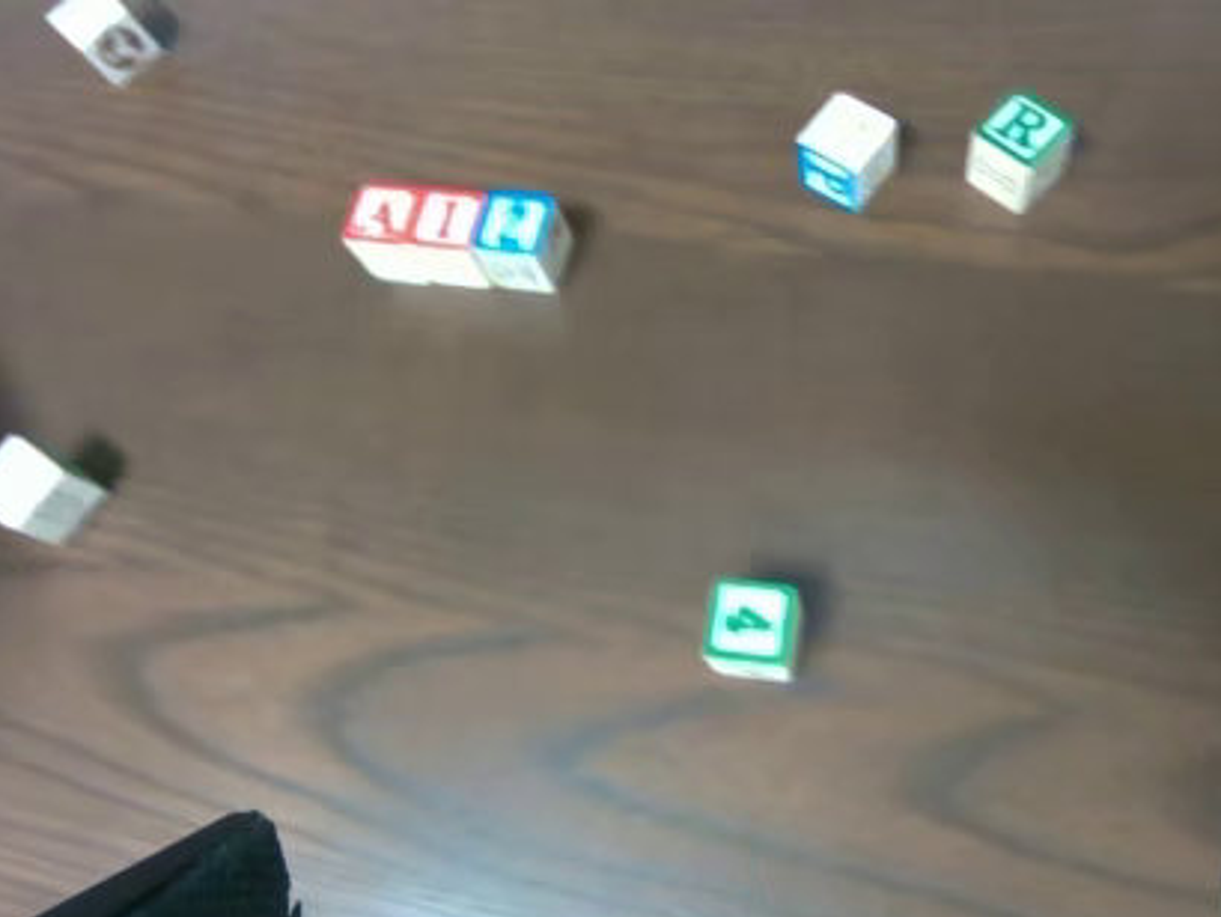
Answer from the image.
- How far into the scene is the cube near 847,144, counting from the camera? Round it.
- The range from the camera to the cube near 847,144 is 40 centimeters.
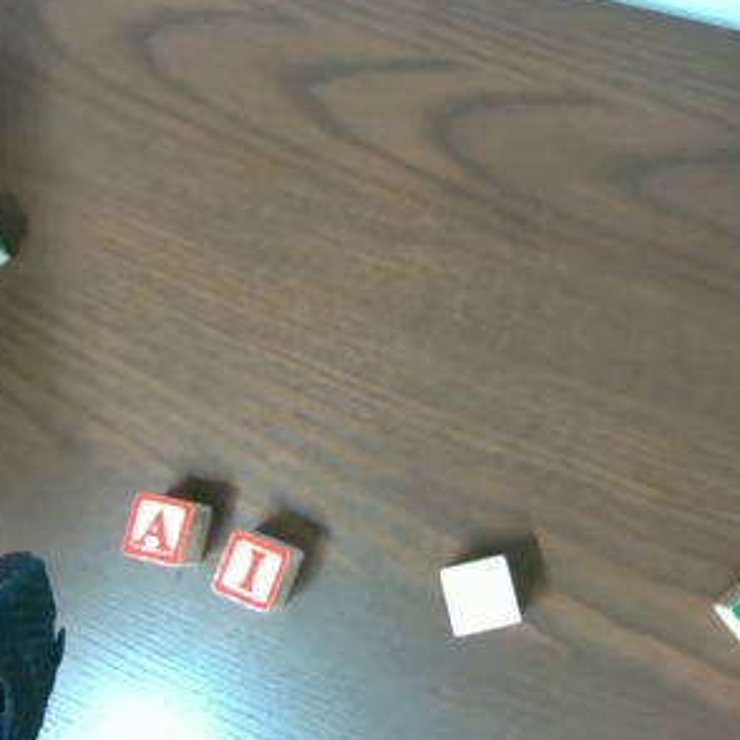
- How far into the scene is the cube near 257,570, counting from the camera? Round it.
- The range from the camera to the cube near 257,570 is 38 centimeters.
